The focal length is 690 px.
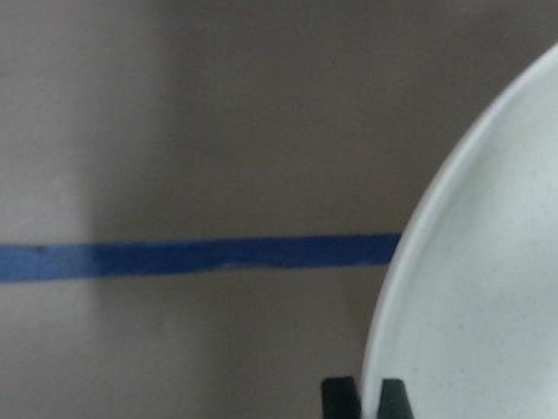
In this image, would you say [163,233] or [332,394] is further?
[163,233]

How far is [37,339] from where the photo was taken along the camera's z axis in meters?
0.182

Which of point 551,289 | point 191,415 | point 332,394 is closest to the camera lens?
point 332,394

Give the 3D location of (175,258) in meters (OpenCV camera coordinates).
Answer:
(-0.027, 0.013, 0.185)

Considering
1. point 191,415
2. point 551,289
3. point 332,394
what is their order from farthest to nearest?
1. point 191,415
2. point 551,289
3. point 332,394

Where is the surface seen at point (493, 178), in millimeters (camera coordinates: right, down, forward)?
(48, -7, 154)

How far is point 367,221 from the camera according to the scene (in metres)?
0.188

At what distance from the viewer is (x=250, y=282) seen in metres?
0.188

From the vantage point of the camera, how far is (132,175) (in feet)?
0.588

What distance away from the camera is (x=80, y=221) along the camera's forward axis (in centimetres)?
17.9

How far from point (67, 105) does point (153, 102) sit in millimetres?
21

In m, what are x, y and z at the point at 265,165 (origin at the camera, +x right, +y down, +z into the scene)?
(-0.003, -0.012, 0.184)

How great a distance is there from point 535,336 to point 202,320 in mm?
88

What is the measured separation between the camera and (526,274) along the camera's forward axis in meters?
0.165

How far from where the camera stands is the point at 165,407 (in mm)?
190

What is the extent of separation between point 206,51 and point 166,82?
1.3 centimetres

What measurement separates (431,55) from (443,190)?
0.199 feet

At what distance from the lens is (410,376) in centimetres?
16.0

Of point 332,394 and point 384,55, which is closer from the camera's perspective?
point 332,394

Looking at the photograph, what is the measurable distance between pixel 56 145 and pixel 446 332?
10.5cm

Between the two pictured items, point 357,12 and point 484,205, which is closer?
point 484,205

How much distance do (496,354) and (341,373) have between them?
4.6cm

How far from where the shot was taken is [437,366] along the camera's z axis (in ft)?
0.535
